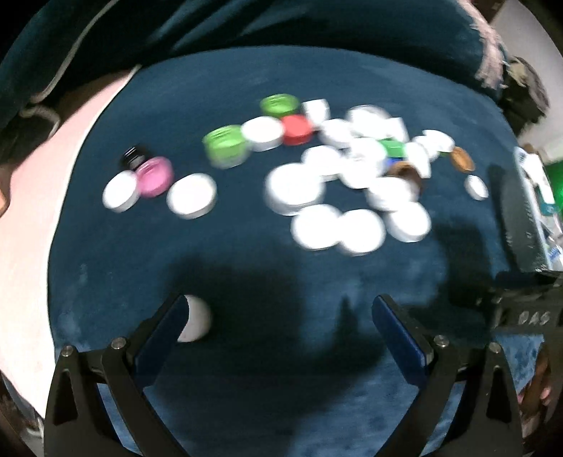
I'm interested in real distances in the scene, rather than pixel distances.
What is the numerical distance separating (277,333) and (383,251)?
98 millimetres

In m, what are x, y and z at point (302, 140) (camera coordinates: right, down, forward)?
(0.018, -0.076, 0.180)

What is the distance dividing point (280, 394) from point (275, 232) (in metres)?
0.112

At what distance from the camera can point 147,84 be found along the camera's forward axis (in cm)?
20.5

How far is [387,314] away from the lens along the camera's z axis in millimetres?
88

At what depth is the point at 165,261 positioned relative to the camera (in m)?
0.135

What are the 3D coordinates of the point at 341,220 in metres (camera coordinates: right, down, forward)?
(0.041, -0.006, 0.148)

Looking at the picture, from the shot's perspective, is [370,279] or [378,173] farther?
[378,173]

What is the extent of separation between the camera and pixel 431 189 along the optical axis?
0.188 meters

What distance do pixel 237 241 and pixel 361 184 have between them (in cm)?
10.4

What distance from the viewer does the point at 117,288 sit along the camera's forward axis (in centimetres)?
12.2

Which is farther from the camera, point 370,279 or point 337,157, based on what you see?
point 337,157

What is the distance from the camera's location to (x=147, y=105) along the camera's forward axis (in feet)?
0.618

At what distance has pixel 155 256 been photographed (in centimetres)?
13.5

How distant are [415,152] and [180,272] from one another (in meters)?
0.235

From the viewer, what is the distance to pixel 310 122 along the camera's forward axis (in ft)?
0.583

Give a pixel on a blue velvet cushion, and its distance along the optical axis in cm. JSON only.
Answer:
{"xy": [247, 84], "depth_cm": 21.3}
